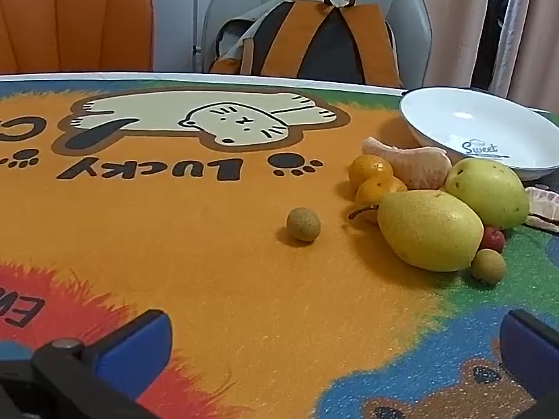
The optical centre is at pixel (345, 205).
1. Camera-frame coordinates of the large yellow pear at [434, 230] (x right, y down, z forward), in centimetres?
(7.0, 2.6, 35.6)
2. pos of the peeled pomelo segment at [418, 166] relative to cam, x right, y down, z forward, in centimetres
(7.3, -2.5, 44.8)
